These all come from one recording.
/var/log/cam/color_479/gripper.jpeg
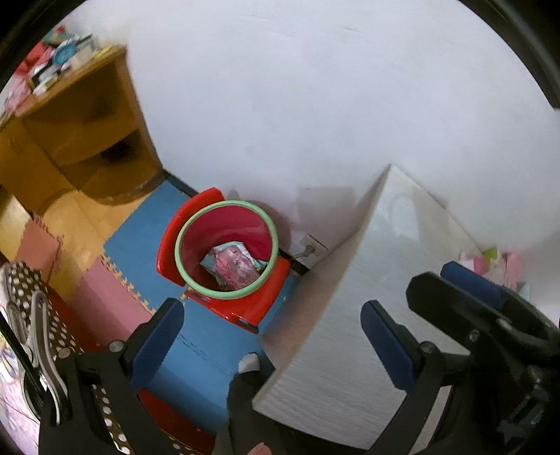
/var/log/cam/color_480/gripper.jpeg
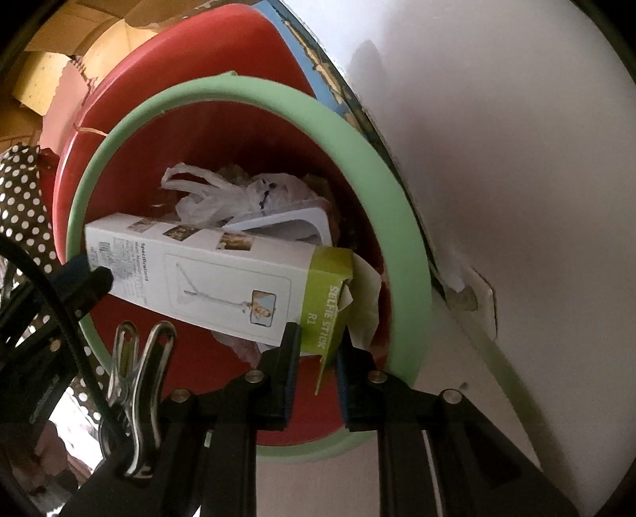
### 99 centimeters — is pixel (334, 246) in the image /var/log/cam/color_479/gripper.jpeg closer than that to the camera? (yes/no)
Yes.

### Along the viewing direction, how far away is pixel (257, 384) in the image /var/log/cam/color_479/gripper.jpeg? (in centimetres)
67.4

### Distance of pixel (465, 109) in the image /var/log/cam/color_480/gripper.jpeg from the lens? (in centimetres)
12.1

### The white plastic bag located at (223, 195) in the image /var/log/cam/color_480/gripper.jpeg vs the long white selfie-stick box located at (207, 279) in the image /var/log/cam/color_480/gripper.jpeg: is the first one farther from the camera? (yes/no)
Yes.

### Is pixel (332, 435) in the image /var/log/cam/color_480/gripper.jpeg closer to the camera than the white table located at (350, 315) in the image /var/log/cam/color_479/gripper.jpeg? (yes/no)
Yes.

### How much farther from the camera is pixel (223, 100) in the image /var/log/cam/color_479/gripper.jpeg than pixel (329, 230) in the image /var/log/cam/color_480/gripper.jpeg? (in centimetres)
26.4

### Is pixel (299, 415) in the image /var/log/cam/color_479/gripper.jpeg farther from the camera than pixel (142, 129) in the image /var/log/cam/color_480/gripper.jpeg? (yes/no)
Yes.

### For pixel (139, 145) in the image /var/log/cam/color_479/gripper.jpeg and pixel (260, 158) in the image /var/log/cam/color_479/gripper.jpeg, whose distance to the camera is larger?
pixel (139, 145) in the image /var/log/cam/color_479/gripper.jpeg

